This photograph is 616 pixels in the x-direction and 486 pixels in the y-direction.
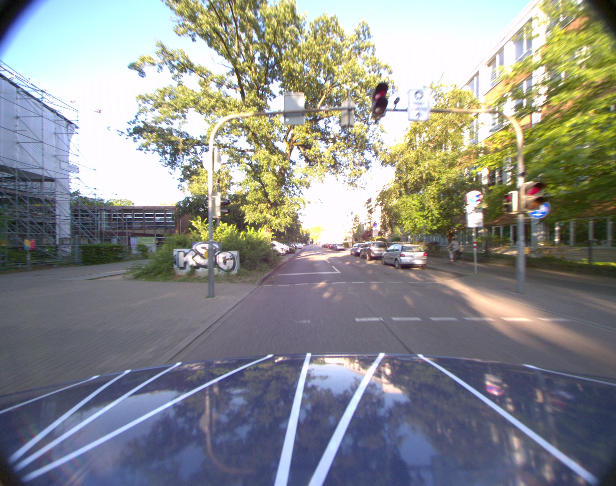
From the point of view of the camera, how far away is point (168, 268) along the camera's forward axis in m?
8.85

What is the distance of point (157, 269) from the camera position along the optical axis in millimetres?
8922

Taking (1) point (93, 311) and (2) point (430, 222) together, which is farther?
(2) point (430, 222)

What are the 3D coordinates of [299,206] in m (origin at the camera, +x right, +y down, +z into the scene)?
(-0.83, -3.23, 18.08)

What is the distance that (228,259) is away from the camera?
9233 mm

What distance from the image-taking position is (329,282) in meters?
10.3

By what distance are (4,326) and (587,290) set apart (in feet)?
54.7

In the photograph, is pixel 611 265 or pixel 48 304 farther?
pixel 611 265

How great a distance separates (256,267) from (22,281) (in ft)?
30.0

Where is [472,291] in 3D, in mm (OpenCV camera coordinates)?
(6302, 1772, 8331)

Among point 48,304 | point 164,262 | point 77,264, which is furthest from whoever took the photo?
point 77,264

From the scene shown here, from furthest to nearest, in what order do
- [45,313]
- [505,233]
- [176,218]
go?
[176,218] → [505,233] → [45,313]

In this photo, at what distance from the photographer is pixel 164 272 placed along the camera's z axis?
28.8 ft

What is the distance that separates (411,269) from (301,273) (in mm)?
6070

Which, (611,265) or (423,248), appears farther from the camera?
(423,248)

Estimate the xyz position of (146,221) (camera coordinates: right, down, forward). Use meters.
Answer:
(-30.60, -4.48, 40.68)

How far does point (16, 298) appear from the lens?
624 centimetres

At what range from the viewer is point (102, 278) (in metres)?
9.61

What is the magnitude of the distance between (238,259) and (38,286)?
694 centimetres

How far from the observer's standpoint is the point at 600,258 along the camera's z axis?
11.4m

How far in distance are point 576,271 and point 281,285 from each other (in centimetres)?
1418

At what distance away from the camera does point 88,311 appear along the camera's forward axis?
5.33 m

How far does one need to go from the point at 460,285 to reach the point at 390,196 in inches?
487
